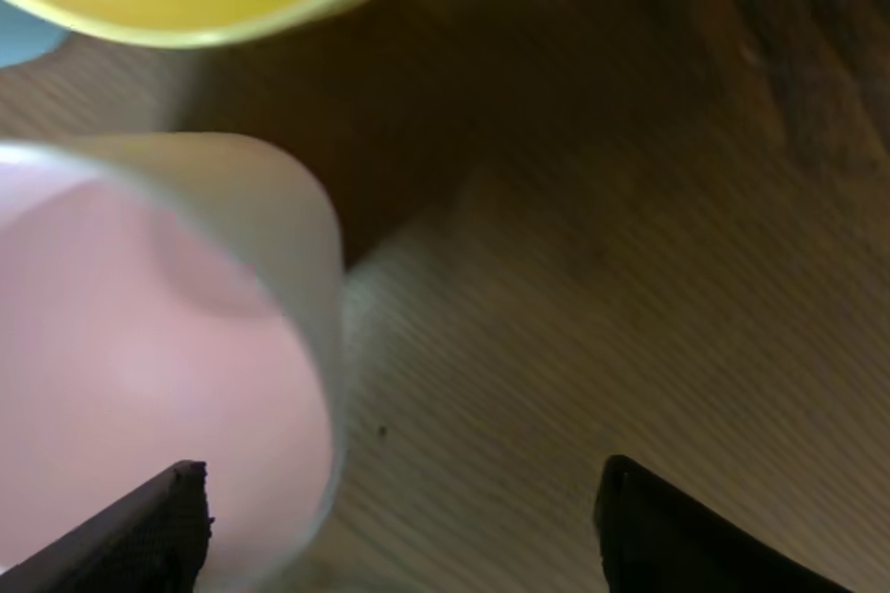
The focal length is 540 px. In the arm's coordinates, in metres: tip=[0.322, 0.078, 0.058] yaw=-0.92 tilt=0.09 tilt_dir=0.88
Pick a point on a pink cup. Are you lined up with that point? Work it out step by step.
Pink cup: pixel (195, 270)
Spot straight below the gripper: (392, 324)
Offset right in the image ≈ -0.058 m
Offset up in the image ≈ 0.016 m
Image right, in the arm's axes = (cos(yaw), sin(yaw)) = (cos(-0.92), sin(-0.92)) = (0.606, -0.796)
Image up, in the arm's axes = (-sin(yaw), cos(yaw)) = (0.796, 0.606)
Move = offset right · image right + offset up · image up = -0.058 · (0.606, -0.796) + 0.016 · (0.796, 0.606) = (-0.022, 0.056) m
New position = tip + move = (0.322, 0.078) + (-0.022, 0.056) = (0.300, 0.134) m
Distance to move = √((-0.022)² + 0.056²) = 0.060 m
Lined up (within 0.02 m)? 0.060 ≥ 0.02, so no
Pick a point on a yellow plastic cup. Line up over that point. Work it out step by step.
Yellow plastic cup: pixel (154, 23)
Spot straight below the gripper: (392, 324)
Offset right in the image ≈ -0.026 m
Offset up in the image ≈ 0.073 m
Image right, in the arm's axes = (cos(yaw), sin(yaw)) = (cos(-0.92), sin(-0.92)) = (0.606, -0.796)
Image up, in the arm's axes = (-sin(yaw), cos(yaw)) = (0.796, 0.606)
Move = offset right · image right + offset up · image up = -0.026 · (0.606, -0.796) + 0.073 · (0.796, 0.606) = (0.042, 0.065) m
New position = tip + move = (0.322, 0.078) + (0.042, 0.065) = (0.364, 0.143) m
Distance to move = √(0.042² + 0.065²) = 0.077 m
Lined up to begin with (within 0.02 m)? 0.077 ≥ 0.02, so no
